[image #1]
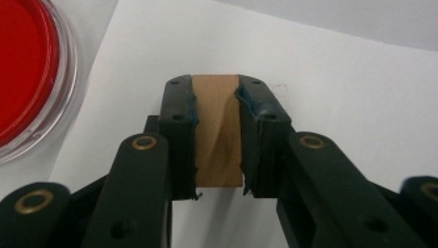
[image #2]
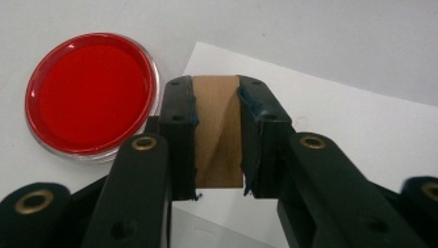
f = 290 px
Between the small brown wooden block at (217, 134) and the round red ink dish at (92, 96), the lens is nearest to the small brown wooden block.
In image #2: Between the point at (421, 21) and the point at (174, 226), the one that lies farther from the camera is the point at (421, 21).
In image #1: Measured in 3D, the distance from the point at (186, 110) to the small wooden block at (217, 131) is 1.8 centimetres.
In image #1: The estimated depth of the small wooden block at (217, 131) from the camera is 9.7 centimetres.
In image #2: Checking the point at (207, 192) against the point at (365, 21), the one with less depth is the point at (207, 192).
